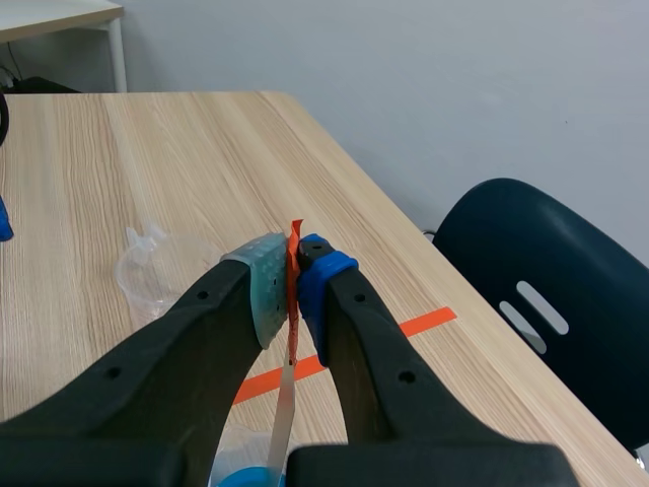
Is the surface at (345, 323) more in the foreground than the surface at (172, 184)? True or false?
True
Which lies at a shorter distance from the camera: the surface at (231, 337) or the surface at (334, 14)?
The surface at (231, 337)
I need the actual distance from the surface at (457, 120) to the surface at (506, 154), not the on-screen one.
Approximately 0.149 m
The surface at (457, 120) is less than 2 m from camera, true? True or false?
True
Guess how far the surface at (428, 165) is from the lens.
Approximately 1.090 m
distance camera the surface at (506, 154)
Approximately 0.985 m
